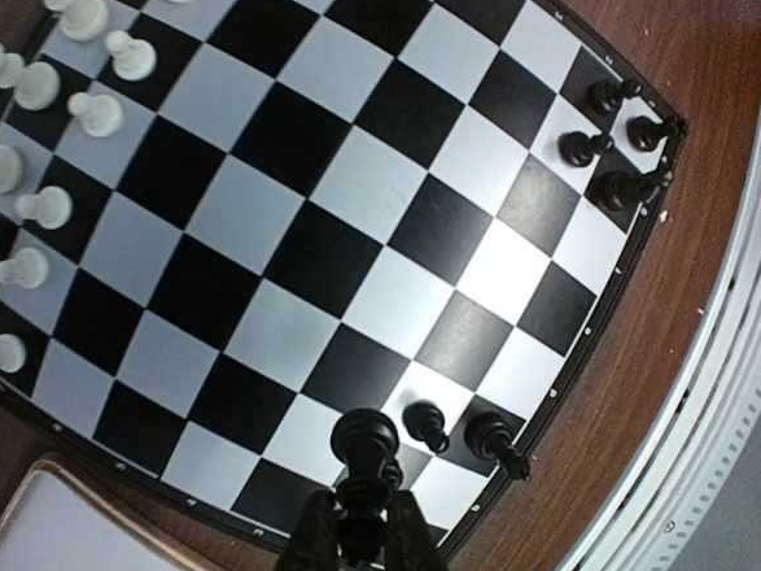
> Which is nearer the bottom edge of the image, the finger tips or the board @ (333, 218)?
The finger tips.
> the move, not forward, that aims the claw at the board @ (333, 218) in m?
Left: 0.010 m, up: 0.045 m.
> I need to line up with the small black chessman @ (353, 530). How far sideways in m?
Left: 0.002 m.
